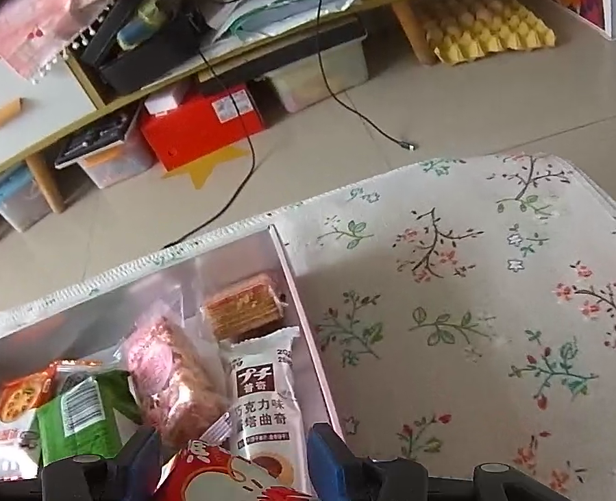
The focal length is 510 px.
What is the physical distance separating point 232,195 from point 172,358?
2.282 feet

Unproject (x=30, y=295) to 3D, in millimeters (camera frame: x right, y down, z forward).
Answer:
(-550, 79, 912)

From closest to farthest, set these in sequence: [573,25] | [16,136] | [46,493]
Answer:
[46,493] < [16,136] < [573,25]

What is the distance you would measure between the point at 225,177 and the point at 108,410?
77.7 centimetres

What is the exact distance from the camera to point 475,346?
0.241 m

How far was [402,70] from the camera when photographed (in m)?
1.033

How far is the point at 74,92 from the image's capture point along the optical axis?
0.865 meters

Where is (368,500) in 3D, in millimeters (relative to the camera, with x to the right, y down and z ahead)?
(13, 46, 88)

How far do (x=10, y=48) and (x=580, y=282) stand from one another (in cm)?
93.2

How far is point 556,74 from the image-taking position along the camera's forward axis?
2.984 ft

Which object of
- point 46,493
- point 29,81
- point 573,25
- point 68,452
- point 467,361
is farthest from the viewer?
point 573,25

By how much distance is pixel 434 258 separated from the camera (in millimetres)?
285

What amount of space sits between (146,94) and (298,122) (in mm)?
302

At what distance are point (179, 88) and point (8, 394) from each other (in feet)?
2.610

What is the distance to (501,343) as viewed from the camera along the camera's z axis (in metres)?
0.238

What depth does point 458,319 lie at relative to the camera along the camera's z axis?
0.834ft

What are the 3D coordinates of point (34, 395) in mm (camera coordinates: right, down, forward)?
(-156, 81, 254)

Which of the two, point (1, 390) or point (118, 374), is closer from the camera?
point (118, 374)

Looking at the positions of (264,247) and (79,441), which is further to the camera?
(264,247)

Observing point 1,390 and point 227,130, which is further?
point 227,130

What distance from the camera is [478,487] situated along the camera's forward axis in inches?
3.18

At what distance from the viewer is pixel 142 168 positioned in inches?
41.36

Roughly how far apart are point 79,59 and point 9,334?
0.723 metres
